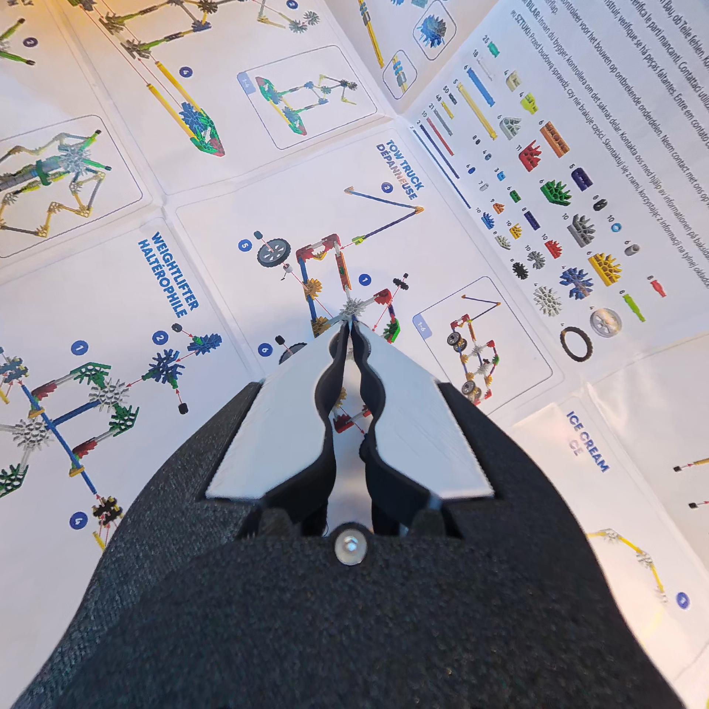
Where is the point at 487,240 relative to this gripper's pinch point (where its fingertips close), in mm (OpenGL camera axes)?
(76, 51, -18)

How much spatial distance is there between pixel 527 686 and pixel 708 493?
0.19m

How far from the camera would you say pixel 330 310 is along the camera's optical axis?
0.511 feet

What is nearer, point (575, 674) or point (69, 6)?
point (575, 674)

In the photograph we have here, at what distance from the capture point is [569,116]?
0.14 meters

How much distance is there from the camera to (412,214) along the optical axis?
0.17 metres

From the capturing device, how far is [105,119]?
15.7cm

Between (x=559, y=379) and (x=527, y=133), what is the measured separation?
13.1 centimetres

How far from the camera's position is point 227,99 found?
168 mm

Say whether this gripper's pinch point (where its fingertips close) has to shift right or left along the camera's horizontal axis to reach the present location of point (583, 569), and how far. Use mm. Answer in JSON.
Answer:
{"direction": "right", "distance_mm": 40}

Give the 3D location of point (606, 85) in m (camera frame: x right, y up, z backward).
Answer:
(0.115, 0.123, -0.135)

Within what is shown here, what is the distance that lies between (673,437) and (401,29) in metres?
0.26

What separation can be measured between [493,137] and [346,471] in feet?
0.64

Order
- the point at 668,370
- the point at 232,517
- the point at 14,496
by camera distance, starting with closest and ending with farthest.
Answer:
the point at 232,517 < the point at 14,496 < the point at 668,370

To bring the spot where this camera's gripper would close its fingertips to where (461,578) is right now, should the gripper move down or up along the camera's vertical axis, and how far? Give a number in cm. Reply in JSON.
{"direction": "down", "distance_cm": 5.0}

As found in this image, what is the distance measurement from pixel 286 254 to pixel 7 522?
166 mm

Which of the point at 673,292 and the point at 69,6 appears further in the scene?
the point at 69,6

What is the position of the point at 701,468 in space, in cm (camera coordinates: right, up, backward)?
(17.1, -5.6, -14.7)

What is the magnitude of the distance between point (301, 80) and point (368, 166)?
6.6cm

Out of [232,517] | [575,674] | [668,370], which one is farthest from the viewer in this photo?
[668,370]

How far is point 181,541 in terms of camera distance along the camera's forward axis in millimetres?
56

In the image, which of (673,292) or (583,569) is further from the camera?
(673,292)

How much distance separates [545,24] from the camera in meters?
0.14

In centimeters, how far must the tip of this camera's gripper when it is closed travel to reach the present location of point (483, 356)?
7.2

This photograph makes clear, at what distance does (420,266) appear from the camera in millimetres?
166

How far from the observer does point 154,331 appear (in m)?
0.14

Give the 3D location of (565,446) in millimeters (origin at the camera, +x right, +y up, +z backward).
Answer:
(110, -48, -155)
